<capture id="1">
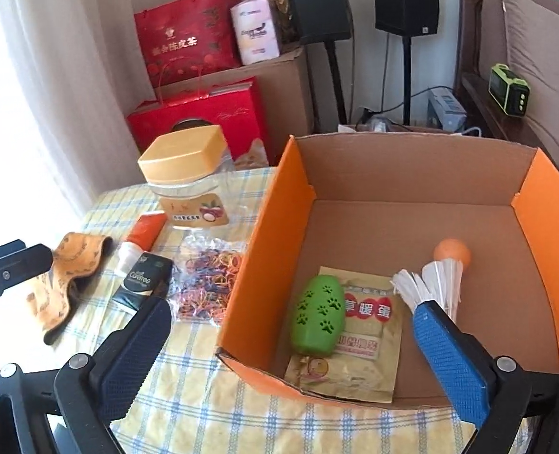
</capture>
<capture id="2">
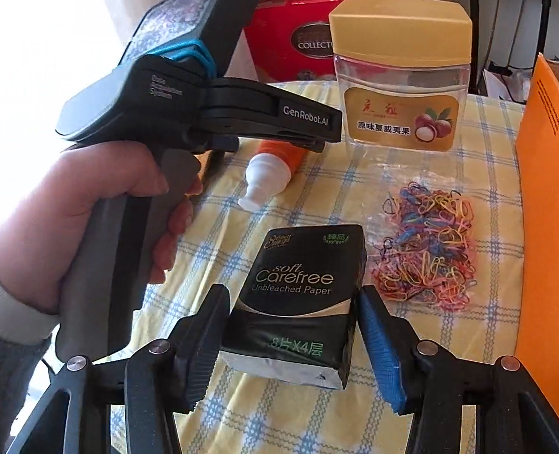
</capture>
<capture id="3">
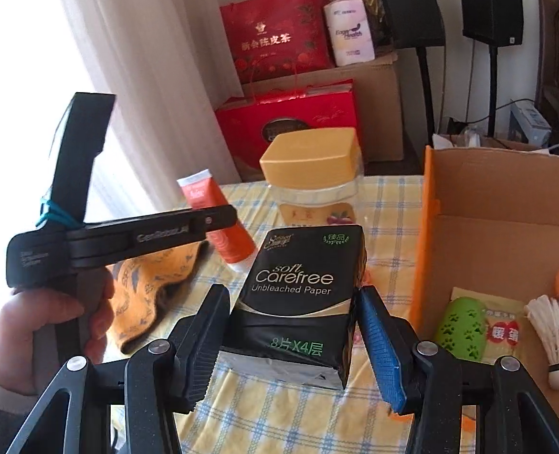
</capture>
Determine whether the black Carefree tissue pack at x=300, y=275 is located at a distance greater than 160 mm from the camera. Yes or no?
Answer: No.
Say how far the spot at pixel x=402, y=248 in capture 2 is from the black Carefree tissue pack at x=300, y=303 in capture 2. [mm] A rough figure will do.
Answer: 83
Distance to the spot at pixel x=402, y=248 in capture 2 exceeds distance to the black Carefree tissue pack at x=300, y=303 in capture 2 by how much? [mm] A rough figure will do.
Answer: 49
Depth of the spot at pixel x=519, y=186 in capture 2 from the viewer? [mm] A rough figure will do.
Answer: 179
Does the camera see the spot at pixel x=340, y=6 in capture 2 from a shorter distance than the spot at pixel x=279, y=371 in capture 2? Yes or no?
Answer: No.
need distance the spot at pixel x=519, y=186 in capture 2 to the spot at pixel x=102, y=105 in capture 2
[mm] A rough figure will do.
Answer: 274
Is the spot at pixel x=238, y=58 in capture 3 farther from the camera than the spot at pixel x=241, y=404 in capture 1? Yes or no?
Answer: Yes.
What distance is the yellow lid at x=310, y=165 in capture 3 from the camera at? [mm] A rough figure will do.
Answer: 253
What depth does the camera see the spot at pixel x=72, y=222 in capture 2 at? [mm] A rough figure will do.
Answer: 96
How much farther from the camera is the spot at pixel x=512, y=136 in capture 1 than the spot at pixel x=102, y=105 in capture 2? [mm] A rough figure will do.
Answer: 348
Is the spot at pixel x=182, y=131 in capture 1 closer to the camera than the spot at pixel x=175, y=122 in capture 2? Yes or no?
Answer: No.
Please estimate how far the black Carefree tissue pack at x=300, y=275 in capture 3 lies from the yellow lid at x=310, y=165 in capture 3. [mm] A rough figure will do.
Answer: 149
